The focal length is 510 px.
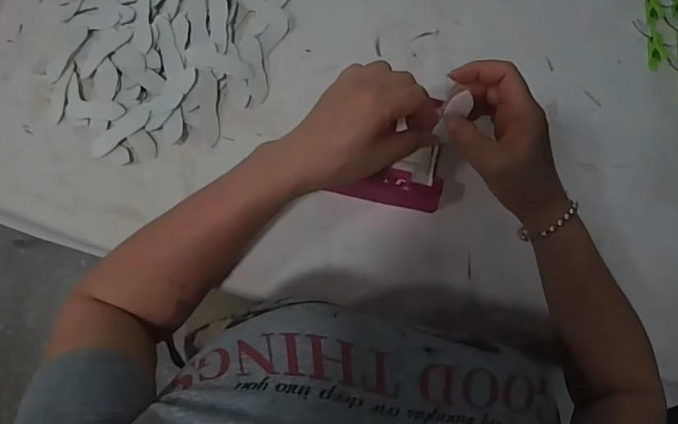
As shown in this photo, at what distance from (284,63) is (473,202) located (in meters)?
0.22

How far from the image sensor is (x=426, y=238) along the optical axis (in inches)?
17.59

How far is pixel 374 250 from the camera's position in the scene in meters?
0.44

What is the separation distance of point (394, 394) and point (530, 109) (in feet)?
0.70

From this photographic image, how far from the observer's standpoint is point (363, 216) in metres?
0.44

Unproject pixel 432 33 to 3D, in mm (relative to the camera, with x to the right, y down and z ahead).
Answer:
(95, -179, 481)

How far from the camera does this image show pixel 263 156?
36.6 cm

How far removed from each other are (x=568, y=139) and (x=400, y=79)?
222 millimetres

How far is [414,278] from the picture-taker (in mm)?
438

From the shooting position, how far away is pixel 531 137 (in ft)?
1.11

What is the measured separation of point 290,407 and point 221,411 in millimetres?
35

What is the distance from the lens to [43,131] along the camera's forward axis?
0.42 metres

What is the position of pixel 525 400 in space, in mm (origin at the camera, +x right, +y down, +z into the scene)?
(118, 120, 288)

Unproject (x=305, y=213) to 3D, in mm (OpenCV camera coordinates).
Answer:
(-29, 1, 432)

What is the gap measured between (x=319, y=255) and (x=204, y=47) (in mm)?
218

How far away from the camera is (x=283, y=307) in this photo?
0.30 metres

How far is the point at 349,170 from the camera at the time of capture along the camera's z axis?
36.4 centimetres

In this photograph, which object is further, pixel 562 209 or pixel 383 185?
pixel 383 185

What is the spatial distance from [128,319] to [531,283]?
0.35 meters
